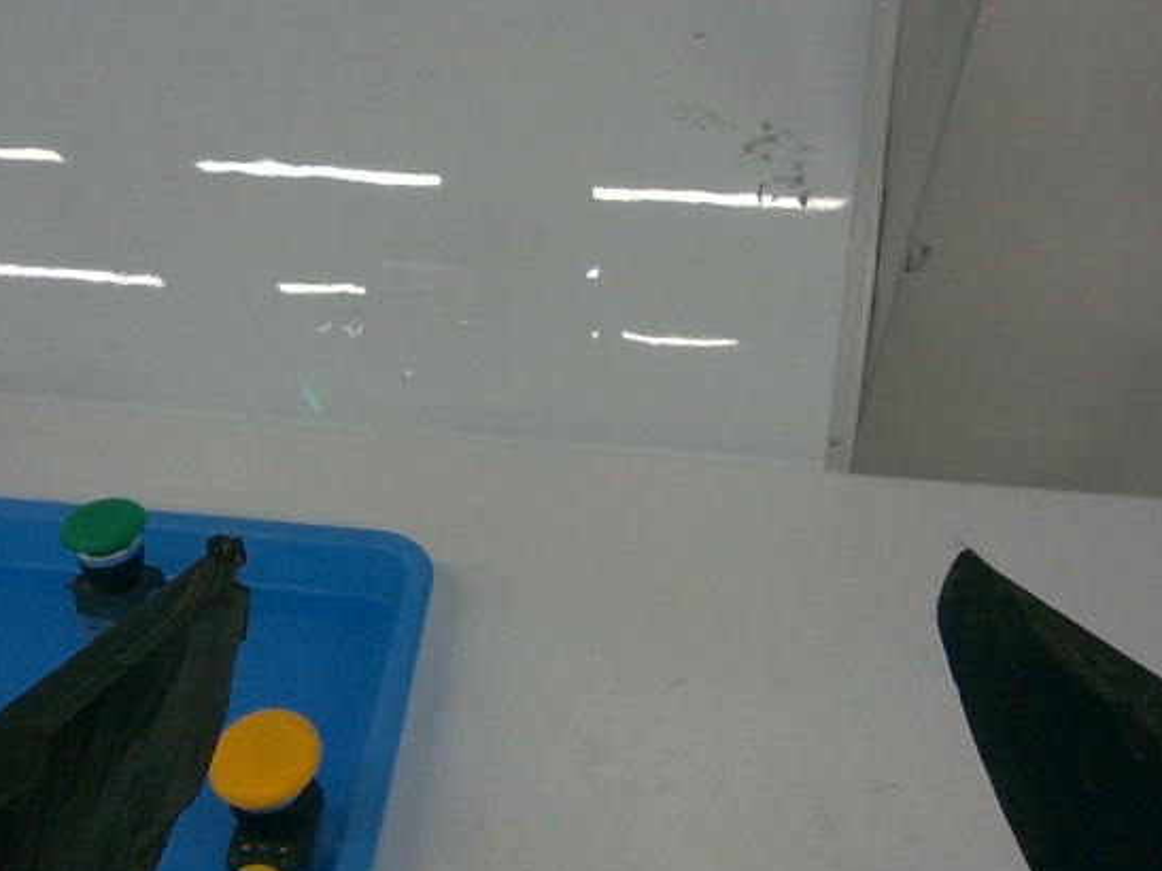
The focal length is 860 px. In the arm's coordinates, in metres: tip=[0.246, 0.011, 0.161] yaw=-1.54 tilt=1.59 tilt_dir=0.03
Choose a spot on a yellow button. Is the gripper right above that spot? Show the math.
Yellow button: at (264, 757)
Where the gripper would land: below the picture
Error right in the picture ≈ -0.089 m
Error up in the picture ≈ 0.125 m
Picture right, in the arm's axes = (cos(yaw), sin(yaw)) = (cos(-1.54), sin(-1.54)) = (0.031, -1.000)
Picture up, in the arm's axes = (-sin(yaw), cos(yaw)) = (1.000, 0.031)
Move = error right * picture right + error up * picture up = -0.089 * (0.031, -1.000) + 0.125 * (1.000, 0.031) = (0.122, 0.093) m
Target = tip + move = (0.246, 0.011) + (0.122, 0.093) = (0.368, 0.104) m
Length of the move = sqrt(0.122^2 + 0.093^2) = 0.153 m
Lined up (within 0.02 m)? 0.153 >= 0.02, so no
